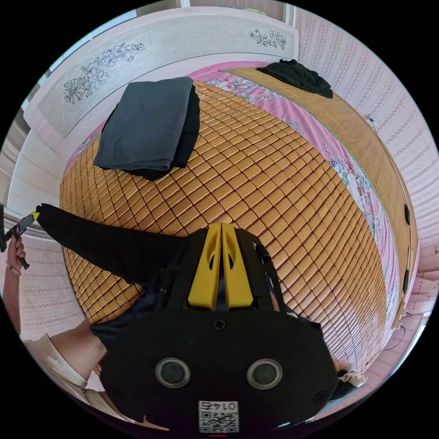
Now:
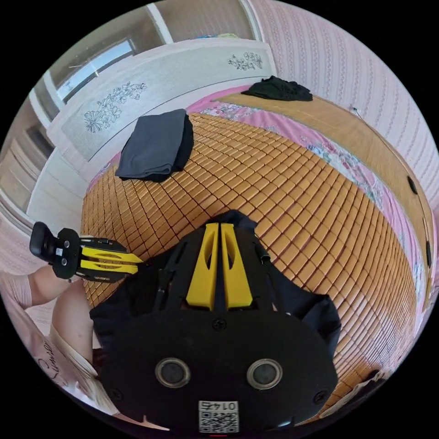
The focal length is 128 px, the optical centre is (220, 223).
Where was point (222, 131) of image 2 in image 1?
[236, 115]
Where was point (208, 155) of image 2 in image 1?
[219, 148]
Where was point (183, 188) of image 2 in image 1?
[186, 195]
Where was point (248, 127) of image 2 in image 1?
[268, 116]
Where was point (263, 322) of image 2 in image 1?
on the gripper
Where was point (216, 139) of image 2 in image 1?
[229, 125]
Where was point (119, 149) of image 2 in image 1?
[101, 121]
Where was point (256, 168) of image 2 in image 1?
[278, 182]
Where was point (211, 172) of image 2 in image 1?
[225, 177]
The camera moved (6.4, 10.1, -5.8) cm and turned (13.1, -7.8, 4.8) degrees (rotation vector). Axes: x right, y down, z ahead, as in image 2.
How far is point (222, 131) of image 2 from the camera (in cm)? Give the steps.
Same point in image 1: (236, 115)
Lens distortion: too large to triangulate
Depth by eye: about 42.6 cm
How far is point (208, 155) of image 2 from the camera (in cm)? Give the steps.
Same point in image 1: (219, 148)
Lens distortion: too large to triangulate
Depth by eye: about 36.8 cm
